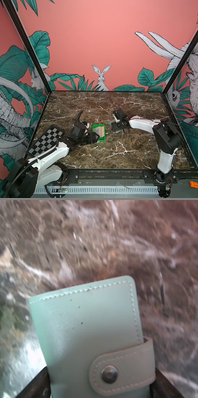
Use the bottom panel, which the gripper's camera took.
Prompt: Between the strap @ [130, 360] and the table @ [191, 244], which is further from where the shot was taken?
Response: The table.

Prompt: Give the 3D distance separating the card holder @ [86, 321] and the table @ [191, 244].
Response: 10 cm.

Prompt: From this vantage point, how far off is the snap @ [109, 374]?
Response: 8 cm.

